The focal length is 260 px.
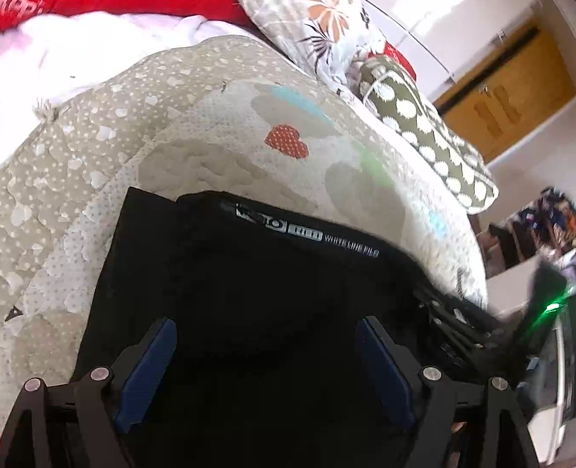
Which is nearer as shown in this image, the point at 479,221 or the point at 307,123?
the point at 307,123

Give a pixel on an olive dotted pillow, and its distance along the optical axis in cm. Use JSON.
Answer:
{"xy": [430, 130], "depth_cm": 43.9}

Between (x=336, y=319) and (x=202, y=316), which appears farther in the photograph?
(x=336, y=319)

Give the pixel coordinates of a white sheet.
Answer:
(0, 78)

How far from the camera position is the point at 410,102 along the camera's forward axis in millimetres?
410

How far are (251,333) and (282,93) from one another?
28.4 centimetres

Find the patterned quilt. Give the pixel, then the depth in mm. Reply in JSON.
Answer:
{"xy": [201, 138], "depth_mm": 210}

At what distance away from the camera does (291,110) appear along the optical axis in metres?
0.291

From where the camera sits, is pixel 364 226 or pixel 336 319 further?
pixel 364 226

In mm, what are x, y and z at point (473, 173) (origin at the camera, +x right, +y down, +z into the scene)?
(411, -138, 470)

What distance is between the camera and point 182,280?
0.148 meters

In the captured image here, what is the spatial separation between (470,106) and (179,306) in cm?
279.7

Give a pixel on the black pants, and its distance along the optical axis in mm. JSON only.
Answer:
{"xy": [262, 291], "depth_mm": 173}

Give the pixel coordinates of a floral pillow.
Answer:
[314,18]

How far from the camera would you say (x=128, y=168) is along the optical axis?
0.166m

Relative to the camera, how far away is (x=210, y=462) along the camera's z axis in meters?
0.105

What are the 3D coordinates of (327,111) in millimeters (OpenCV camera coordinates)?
(58, -174, 347)

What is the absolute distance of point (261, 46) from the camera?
14.28 inches

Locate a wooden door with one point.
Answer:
(507,95)

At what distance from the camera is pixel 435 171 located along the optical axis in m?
0.488

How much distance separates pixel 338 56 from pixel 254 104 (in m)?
0.283

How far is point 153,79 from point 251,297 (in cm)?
22.9

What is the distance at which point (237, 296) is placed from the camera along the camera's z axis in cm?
16.3
